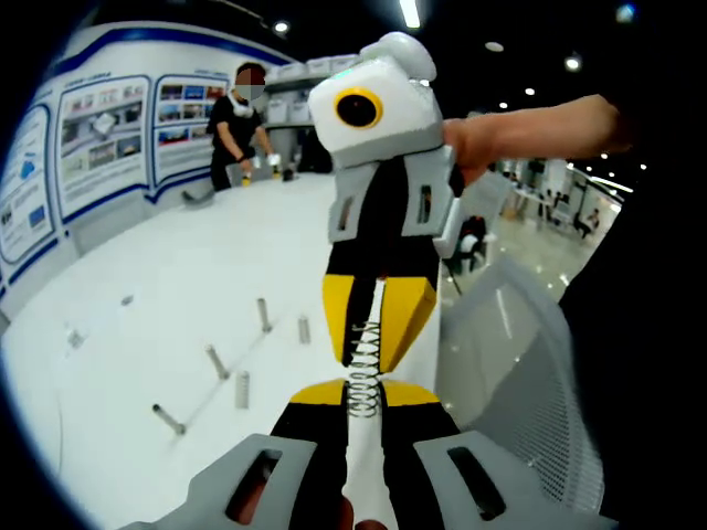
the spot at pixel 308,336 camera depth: 33.3 centimetres
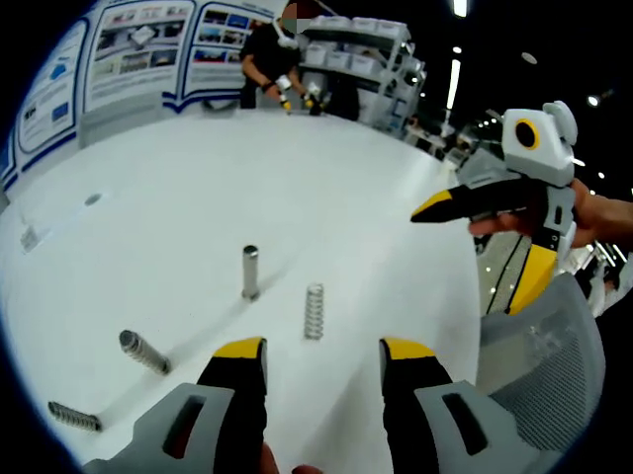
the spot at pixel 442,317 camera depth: 21.0 centimetres
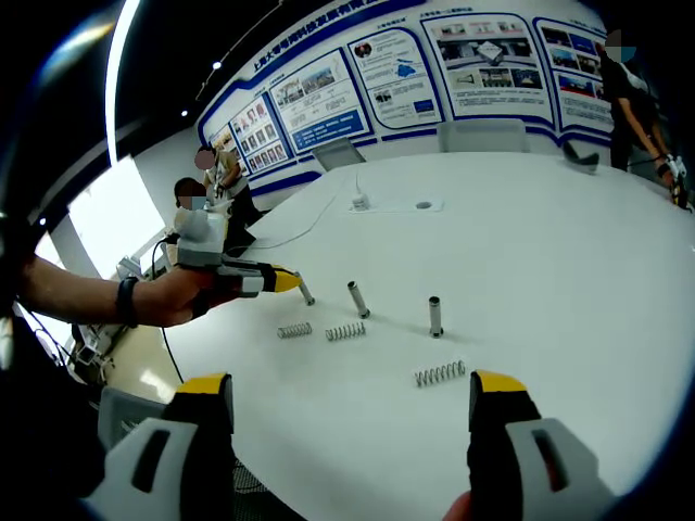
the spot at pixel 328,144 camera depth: 157.1 centimetres
